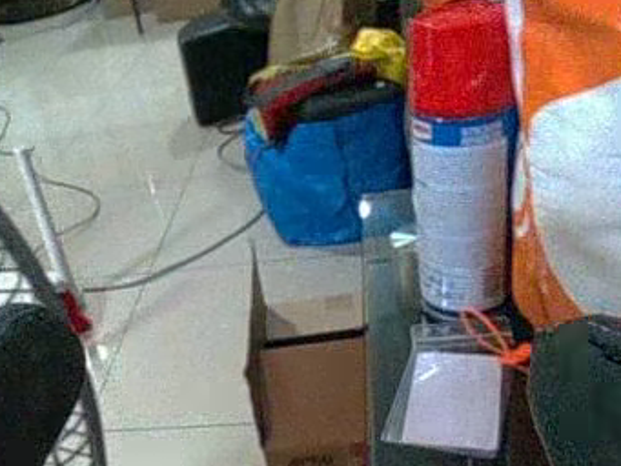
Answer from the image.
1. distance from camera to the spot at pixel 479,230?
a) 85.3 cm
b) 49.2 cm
b)
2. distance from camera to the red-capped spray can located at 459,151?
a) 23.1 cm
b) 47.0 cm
b)
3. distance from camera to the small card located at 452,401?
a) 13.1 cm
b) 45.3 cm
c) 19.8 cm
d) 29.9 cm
b)
